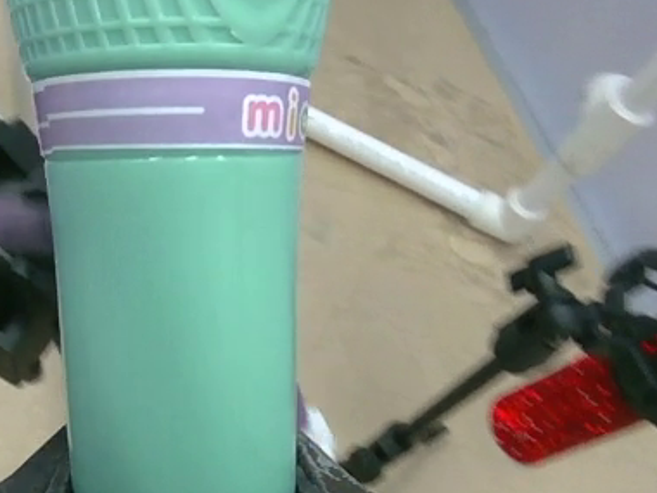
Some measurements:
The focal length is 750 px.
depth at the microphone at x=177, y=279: 8.8 cm
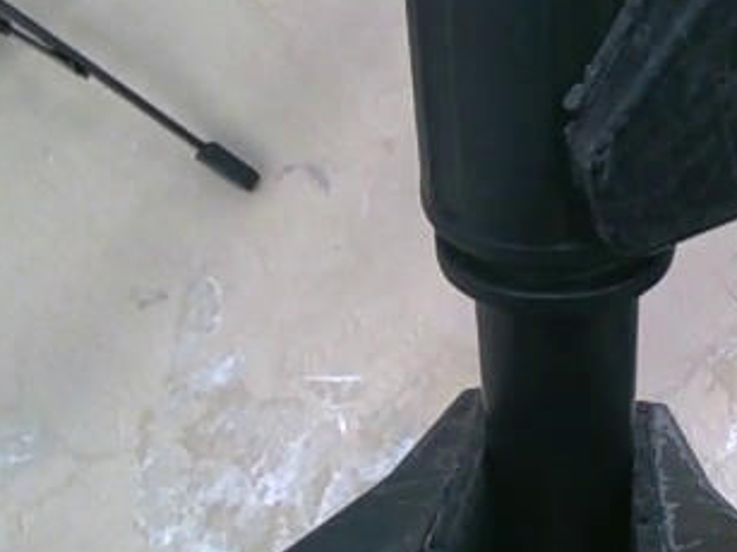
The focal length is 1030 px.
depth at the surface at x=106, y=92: 40.3 cm
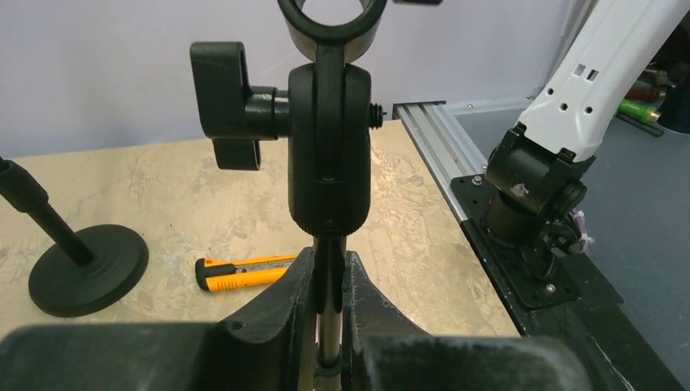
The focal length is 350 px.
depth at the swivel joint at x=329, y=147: 8.8 cm
